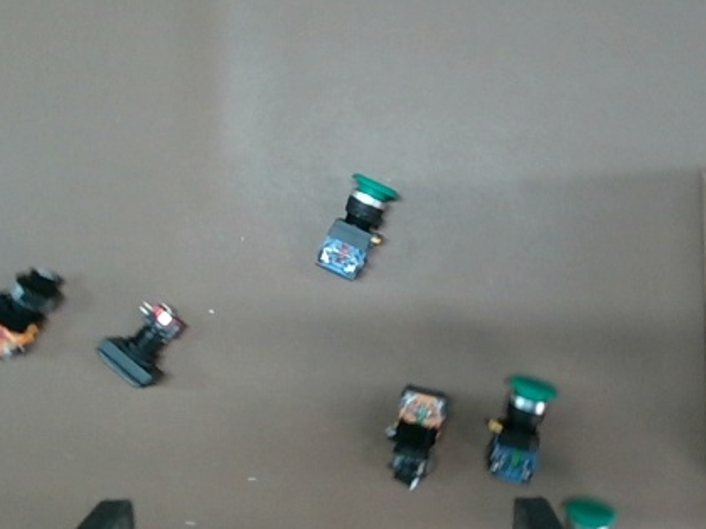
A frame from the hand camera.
1. What is the distance between the camera and point x=659, y=32? Use a full sentence.
Relative to the camera, point x=659, y=32 sits at a depth of 50.3cm.
2. what is distance between point x=705, y=489 and point x=534, y=512
Use a full sentence.
Between point x=705, y=489 and point x=534, y=512, the distance is 46.6cm.
3. what depth is point x=332, y=192 at
Use a full sentence.
In this image, the depth of point x=332, y=192 is roughly 53.4cm.
4. Find the depth of point x=176, y=140. Use a full sentence.
The z-distance from the camera to point x=176, y=140 is 54.6cm.
5. Seen from the camera, which is farther off, point x=534, y=512 or point x=705, y=489? Use a full sentence.
Of point x=534, y=512 and point x=705, y=489, the more remote from the camera is point x=705, y=489.
